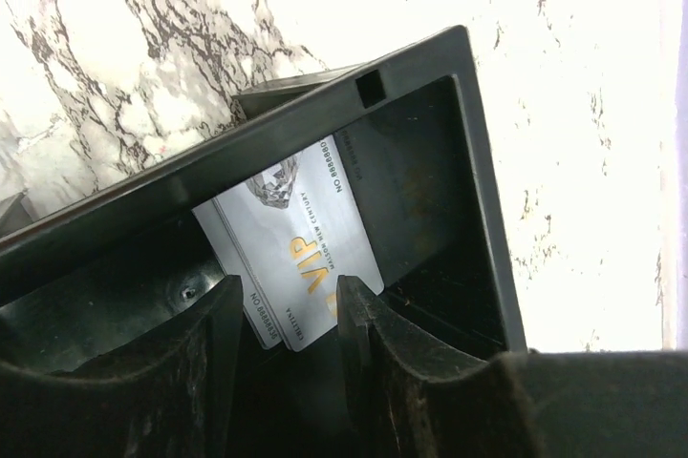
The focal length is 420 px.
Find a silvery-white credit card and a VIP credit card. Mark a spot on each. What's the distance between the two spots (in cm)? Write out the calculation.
Silvery-white credit card: pixel (206, 214), depth: about 15.4 cm
VIP credit card: pixel (290, 217), depth: about 17.0 cm
Difference in the image plane: about 3.1 cm
Depth difference = 17.0 - 15.4 = 1.6 cm
Straight-line distance = sqrt(difference in the image plane^2 + depth difference^2) = sqrt(3.1^2 + 1.6^2) = 3.5 cm
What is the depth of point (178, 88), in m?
0.147
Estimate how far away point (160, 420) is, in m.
0.065
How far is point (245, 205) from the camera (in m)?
0.159
